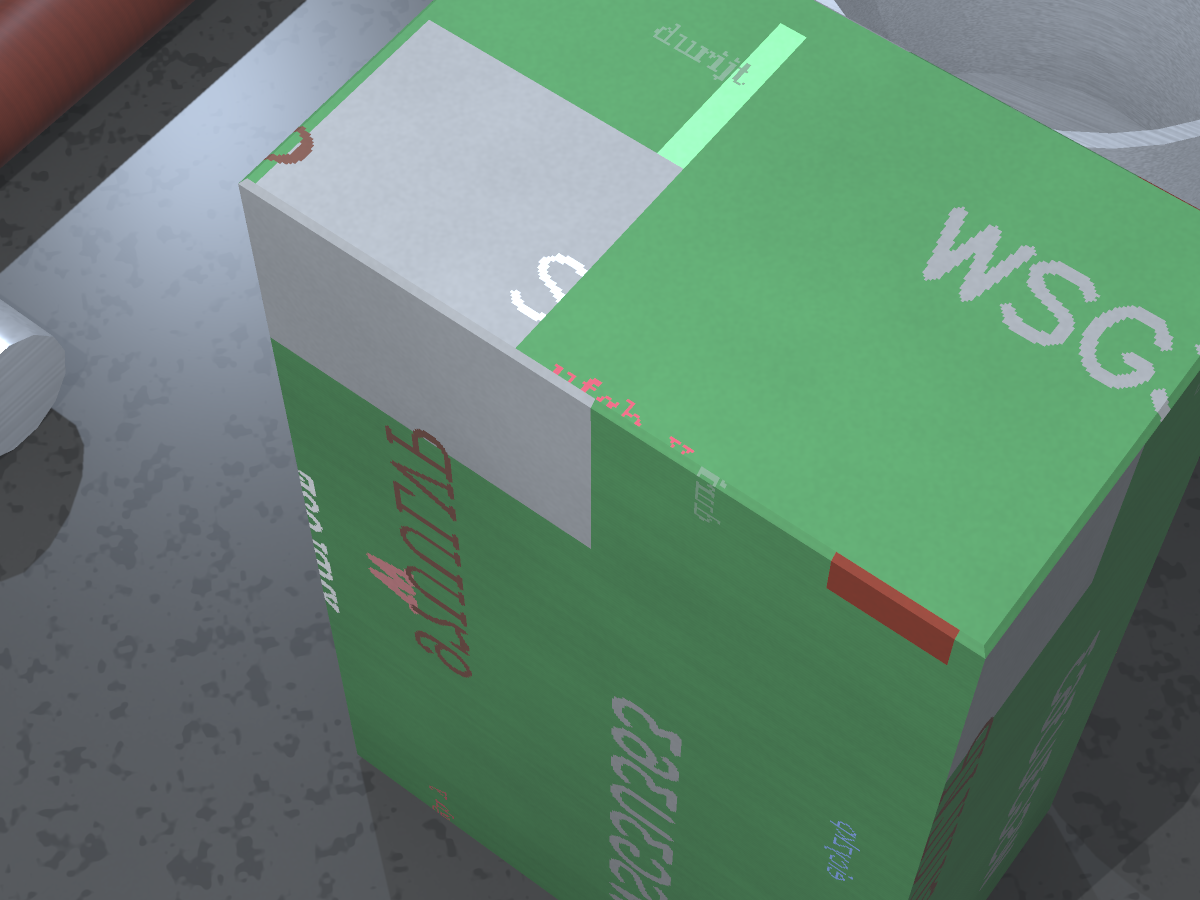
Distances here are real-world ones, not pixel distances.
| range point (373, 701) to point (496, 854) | 4 centimeters. |
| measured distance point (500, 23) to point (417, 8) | 22 centimeters. |
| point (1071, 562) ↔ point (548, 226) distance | 7 centimeters. |
